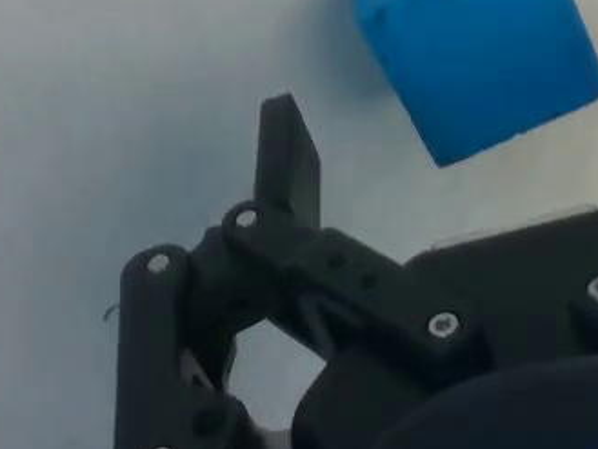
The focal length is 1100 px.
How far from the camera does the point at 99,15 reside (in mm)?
324

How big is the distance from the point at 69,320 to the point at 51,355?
0.018m

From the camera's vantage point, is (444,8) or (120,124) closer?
(444,8)

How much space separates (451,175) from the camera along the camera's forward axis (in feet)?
1.150

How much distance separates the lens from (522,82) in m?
0.272

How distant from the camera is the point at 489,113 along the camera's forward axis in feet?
0.909

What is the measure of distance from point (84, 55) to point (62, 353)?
11.8cm

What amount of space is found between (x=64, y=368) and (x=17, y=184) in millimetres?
78

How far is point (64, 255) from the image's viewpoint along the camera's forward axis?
0.373m

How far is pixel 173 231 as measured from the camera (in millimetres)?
366

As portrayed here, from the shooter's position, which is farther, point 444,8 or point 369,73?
point 369,73

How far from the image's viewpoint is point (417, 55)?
26.8cm

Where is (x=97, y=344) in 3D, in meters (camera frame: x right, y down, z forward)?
(-0.071, 0.042, 0.395)

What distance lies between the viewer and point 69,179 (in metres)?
0.356

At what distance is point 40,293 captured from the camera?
0.382 m

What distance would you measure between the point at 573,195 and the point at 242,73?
0.373 ft

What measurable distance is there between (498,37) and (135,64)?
0.118 m

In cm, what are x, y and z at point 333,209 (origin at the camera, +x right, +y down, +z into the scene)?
(1.1, -0.5, 35.9)

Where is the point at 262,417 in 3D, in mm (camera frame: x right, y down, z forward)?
(-13, 72, 412)

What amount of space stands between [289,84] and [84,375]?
14.0 centimetres
